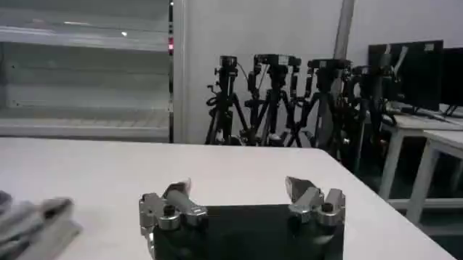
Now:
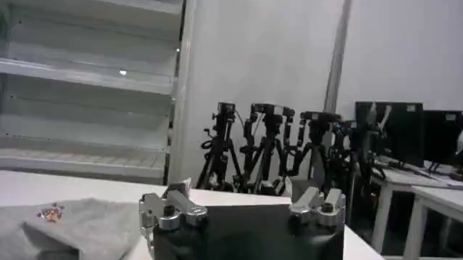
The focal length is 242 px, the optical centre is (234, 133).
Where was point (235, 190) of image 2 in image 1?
[243, 144]
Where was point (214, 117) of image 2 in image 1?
[217, 72]
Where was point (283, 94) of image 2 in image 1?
[290, 41]
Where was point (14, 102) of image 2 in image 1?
[16, 71]
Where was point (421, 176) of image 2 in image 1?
[435, 120]
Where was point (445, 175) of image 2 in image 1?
[462, 118]
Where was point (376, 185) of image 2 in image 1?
[387, 132]
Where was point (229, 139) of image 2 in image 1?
[233, 94]
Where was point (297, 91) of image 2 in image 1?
[304, 38]
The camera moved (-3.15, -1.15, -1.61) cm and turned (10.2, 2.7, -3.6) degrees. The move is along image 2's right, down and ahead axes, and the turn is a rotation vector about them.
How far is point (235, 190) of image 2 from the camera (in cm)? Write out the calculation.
In image 1: (243, 144)
Lens distortion: small
Without the rotation = (243, 144) rotated by (-10.2, -2.7, 3.6) degrees = (230, 188)
Disparity in x = 230 − 235 = -5 px, too small to triangulate
Estimated depth ≈ 121.9 cm
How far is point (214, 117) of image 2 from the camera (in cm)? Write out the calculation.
In image 1: (217, 72)
Lens distortion: small
Without the rotation = (217, 72) rotated by (-10.2, -2.7, 3.6) degrees = (209, 115)
Disparity in x = 209 − 214 = -5 px, too small to triangulate
Estimated depth ≈ 126.1 cm
